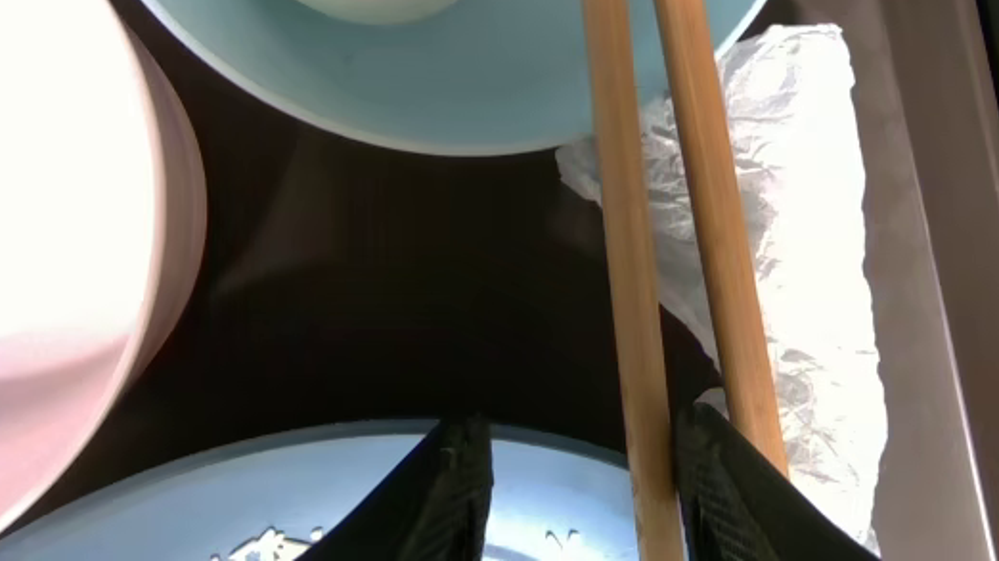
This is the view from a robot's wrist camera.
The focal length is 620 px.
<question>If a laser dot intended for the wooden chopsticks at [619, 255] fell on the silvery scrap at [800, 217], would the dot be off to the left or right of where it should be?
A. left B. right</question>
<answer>B. right</answer>
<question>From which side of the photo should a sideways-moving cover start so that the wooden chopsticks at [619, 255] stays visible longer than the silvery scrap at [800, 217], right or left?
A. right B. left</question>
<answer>A. right</answer>
